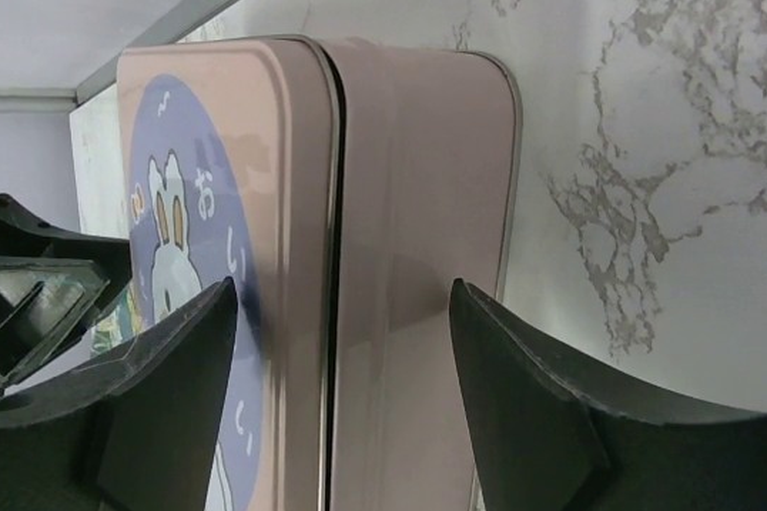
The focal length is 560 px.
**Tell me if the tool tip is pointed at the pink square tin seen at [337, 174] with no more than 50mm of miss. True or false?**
True.

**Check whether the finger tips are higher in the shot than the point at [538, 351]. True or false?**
True.

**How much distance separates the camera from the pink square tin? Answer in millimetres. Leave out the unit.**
128

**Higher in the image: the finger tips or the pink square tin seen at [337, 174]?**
The pink square tin seen at [337, 174].

